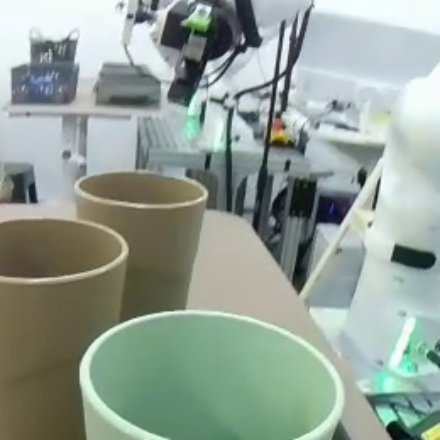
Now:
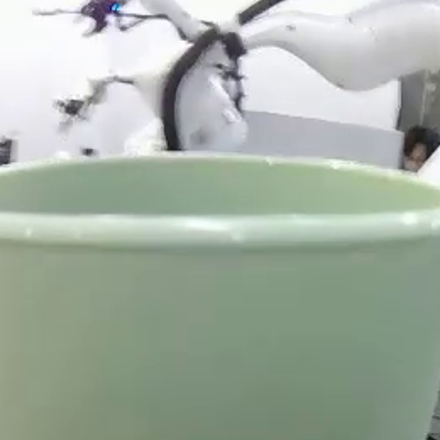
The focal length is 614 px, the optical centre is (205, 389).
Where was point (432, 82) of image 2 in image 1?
out of view
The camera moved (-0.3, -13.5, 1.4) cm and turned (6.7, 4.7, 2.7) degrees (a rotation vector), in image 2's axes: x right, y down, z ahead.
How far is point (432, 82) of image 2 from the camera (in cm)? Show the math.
Match in image 1: out of view, so can't triangulate
Estimated depth ≈ 356.0 cm
